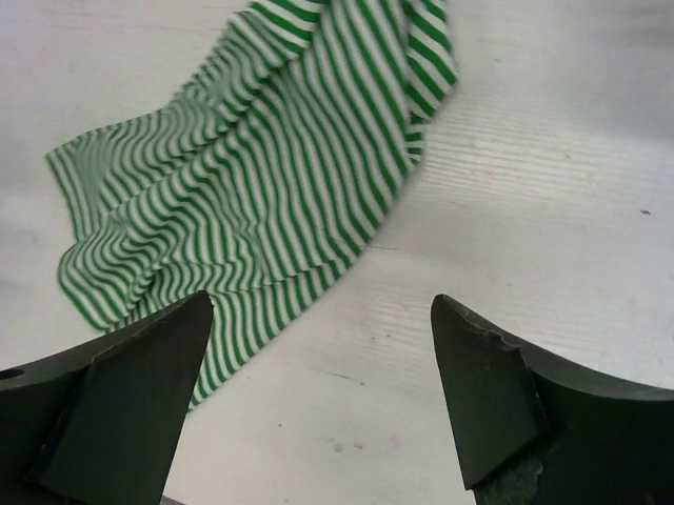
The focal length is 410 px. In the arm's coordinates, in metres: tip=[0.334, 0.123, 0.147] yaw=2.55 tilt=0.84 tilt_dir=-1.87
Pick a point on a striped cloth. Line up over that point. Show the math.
Striped cloth: at (249, 189)
Where the gripper would land: (388, 267)
Gap right in the image ≈ -0.099 m
Gap up in the image ≈ 0.052 m
Image right, in the arm's axes = (cos(yaw), sin(yaw)) = (cos(2.55), sin(2.55)) = (-0.830, 0.558)
Image up, in the arm's axes = (-sin(yaw), cos(yaw)) = (-0.558, -0.830)
Move = gap right × image right + gap up × image up = -0.099 × (-0.830, 0.558) + 0.052 × (-0.558, -0.830) = (0.053, -0.098) m
Target = tip + move = (0.334, 0.123) + (0.053, -0.098) = (0.387, 0.025) m
Distance to move = √(0.053² + (-0.098)²) = 0.111 m
Already lined up (within 0.02 m)? 0.111 ≥ 0.02, so no
